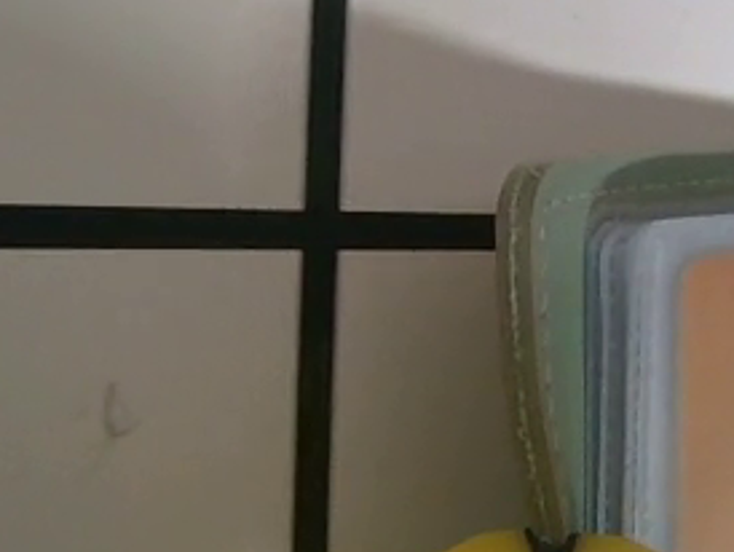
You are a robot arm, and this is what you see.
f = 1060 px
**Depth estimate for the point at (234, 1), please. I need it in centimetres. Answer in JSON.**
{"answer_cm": 10.4}

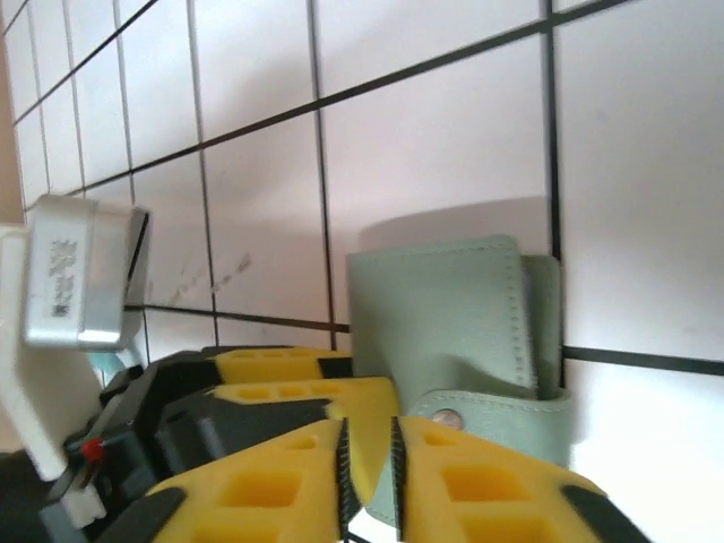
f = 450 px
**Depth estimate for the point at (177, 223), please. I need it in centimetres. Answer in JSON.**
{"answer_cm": 29.0}

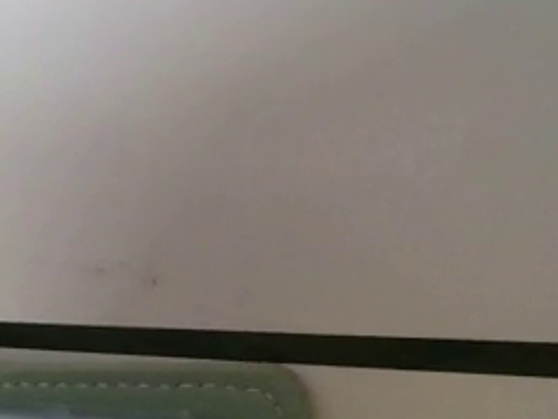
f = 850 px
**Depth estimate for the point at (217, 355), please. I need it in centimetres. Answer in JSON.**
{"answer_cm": 11.0}

